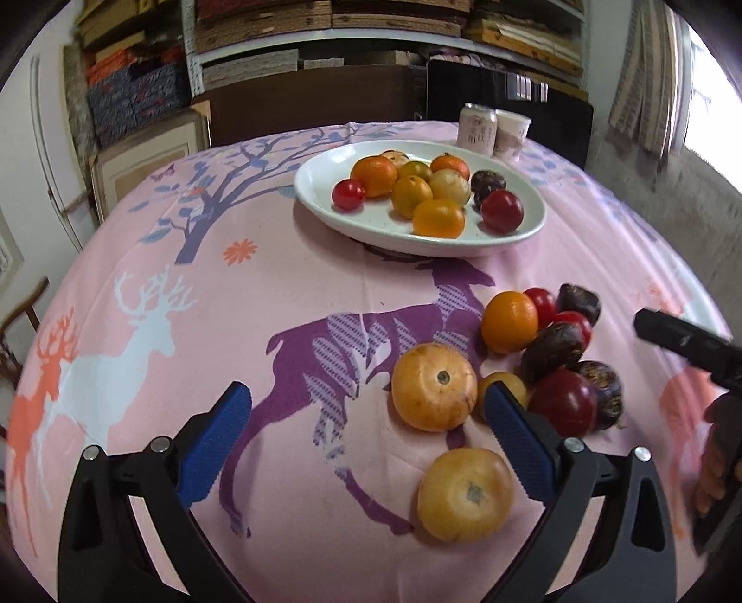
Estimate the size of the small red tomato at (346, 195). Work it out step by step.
Actual size ≈ 3.0 cm
Endpoints: (331, 195), (365, 195)
Apparent size = 365 - 331 = 34 px
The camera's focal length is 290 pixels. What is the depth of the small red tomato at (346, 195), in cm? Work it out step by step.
Depth = focal length * actual size / apparent size = 290 * 3.0 / 34 = 25.6 cm
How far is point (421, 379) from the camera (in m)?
0.122
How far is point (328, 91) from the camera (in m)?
0.868
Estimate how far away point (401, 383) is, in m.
0.125
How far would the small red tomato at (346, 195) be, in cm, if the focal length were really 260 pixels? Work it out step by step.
Depth = focal length * actual size / apparent size = 260 * 3.0 / 34 = 22.9 cm
